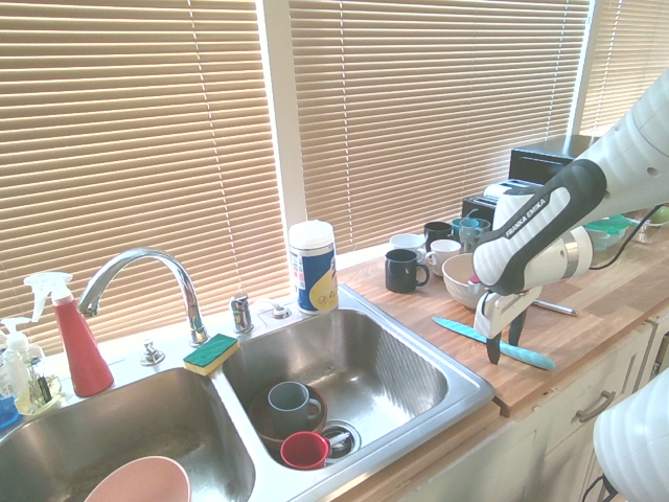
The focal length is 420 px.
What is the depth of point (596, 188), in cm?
46.1
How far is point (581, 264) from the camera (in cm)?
62.0
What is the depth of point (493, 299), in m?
0.727
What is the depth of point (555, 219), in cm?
50.7
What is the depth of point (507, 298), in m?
0.743
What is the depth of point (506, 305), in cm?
75.6
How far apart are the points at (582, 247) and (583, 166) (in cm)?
18.8
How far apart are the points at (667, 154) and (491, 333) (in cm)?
40.7
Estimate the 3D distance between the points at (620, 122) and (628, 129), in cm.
2.1
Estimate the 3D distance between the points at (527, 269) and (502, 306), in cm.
17.7
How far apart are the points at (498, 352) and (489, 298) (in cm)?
14.1
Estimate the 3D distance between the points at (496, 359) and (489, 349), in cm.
2.2
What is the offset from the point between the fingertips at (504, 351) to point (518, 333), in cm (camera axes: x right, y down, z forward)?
3.2, -3.8, 0.4
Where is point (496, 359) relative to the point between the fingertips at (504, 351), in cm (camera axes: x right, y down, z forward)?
-3.4, 0.4, -4.2
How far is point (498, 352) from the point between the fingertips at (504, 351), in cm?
6.0
